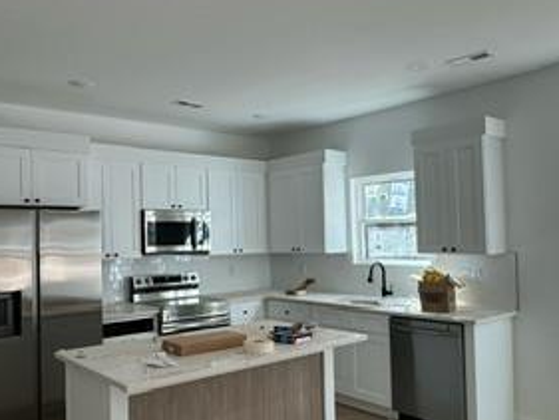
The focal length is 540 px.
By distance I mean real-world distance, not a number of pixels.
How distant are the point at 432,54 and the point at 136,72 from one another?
2.10 metres

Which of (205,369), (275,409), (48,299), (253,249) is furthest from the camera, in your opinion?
(253,249)

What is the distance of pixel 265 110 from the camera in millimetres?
5290

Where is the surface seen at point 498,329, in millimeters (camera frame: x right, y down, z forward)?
(1683, 936, 4324)

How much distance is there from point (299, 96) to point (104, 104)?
173cm

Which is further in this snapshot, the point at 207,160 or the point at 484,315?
the point at 207,160

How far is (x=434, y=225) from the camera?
15.3 ft

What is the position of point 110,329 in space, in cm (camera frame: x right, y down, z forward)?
(-145, 101, 446)

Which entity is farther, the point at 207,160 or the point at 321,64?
the point at 207,160

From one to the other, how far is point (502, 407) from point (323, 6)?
329 cm

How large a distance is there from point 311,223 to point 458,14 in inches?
116

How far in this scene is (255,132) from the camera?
6488 millimetres

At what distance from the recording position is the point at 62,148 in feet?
14.8

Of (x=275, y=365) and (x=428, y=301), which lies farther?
(x=428, y=301)

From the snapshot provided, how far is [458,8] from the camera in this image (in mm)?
3108

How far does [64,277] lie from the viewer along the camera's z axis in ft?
13.2

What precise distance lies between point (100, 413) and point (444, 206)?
3183 mm

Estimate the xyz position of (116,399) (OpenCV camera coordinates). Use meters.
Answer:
(-0.79, 0.90, 2.50)

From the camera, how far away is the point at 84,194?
4634mm

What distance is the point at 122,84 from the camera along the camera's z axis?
419 centimetres

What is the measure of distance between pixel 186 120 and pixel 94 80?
159 cm

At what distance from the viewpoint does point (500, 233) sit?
444 centimetres

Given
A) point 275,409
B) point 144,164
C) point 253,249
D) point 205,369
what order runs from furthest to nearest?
point 253,249
point 144,164
point 275,409
point 205,369
